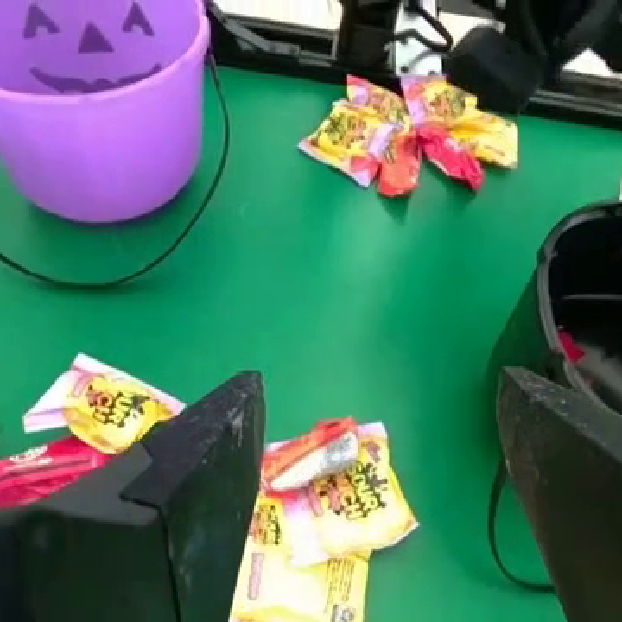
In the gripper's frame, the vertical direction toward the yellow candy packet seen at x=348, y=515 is down.
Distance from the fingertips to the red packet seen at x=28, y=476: 281 millimeters.
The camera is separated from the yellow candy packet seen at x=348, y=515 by 330 millimeters.
